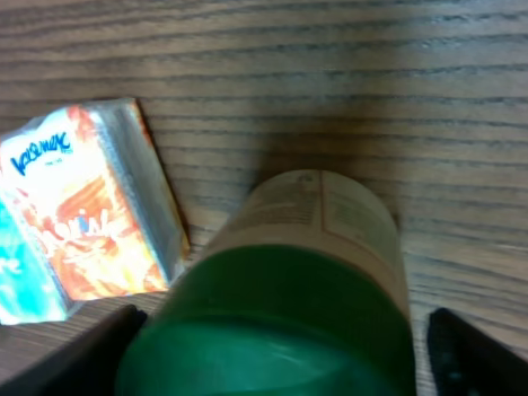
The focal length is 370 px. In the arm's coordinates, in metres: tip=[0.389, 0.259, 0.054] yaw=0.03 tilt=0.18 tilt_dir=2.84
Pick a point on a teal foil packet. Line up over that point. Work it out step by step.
Teal foil packet: at (19, 287)
Going straight down, the gripper lands at: (320, 224)
Gap right in the picture: about -0.123 m
Gap up in the picture: about -0.026 m
Picture right, in the arm's axes = (cos(yaw), sin(yaw)) = (cos(0.03), sin(0.03)) = (1.000, 0.030)
Picture up, in the arm's axes = (-sin(yaw), cos(yaw)) = (-0.030, 1.000)
Move = gap right * picture right + gap up * picture up = -0.123 * (1.000, 0.030) + (-0.026) * (-0.030, 1.000) = (-0.122, -0.030) m
Target = tip + move = (0.389, 0.259) + (-0.122, -0.030) = (0.267, 0.229) m
Distance to move = sqrt((-0.122)^2 + (-0.030)^2) = 0.126 m
Already lined up (within 0.02 m)? 0.126 >= 0.02, so no
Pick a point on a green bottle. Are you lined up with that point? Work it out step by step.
Green bottle: at (280, 323)
Going straight down, the gripper lands at: (320, 224)
Gap right in the picture: about 0.002 m
Gap up in the picture: about 0.022 m (measured in the arm's xy plane; from this camera angle, the point appears below the landing spot)
Picture right, in the arm's axes = (cos(yaw), sin(yaw)) = (cos(0.03), sin(0.03)) = (1.000, 0.030)
Picture up, in the arm's axes = (-sin(yaw), cos(yaw)) = (-0.030, 1.000)
Move = gap right * picture right + gap up * picture up = 0.002 * (1.000, 0.030) + 0.022 * (-0.030, 1.000) = (0.001, 0.022) m
Target = tip + move = (0.389, 0.259) + (0.001, 0.022) = (0.390, 0.281) m
Distance to move = sqrt(0.001^2 + 0.022^2) = 0.022 m
Lined up (within 0.02 m)? 0.022 >= 0.02, so no
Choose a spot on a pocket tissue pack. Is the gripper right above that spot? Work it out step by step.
Pocket tissue pack: at (87, 192)
Going straight down, the gripper lands at: (320, 224)
Gap right in the picture: about -0.081 m
Gap up in the picture: about 0.018 m
Picture right, in the arm's axes = (cos(yaw), sin(yaw)) = (cos(0.03), sin(0.03)) = (1.000, 0.030)
Picture up, in the arm's axes = (-sin(yaw), cos(yaw)) = (-0.030, 1.000)
Move = gap right * picture right + gap up * picture up = -0.081 * (1.000, 0.030) + 0.018 * (-0.030, 1.000) = (-0.082, 0.016) m
Target = tip + move = (0.389, 0.259) + (-0.082, 0.016) = (0.307, 0.275) m
Distance to move = sqrt((-0.082)^2 + 0.016^2) = 0.084 m
Lined up (within 0.02 m)? 0.084 >= 0.02, so no
